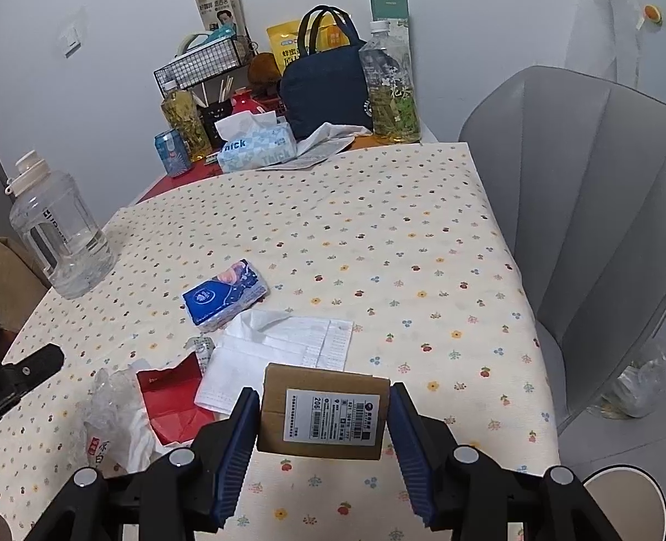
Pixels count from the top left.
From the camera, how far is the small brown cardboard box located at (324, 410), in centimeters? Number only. 10.6
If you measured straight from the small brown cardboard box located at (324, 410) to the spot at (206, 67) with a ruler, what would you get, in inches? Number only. 37.1
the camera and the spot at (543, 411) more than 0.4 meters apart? Nope.
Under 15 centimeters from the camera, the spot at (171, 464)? Yep.
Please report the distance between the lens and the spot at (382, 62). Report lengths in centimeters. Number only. 48.8
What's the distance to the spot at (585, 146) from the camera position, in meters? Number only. 0.419
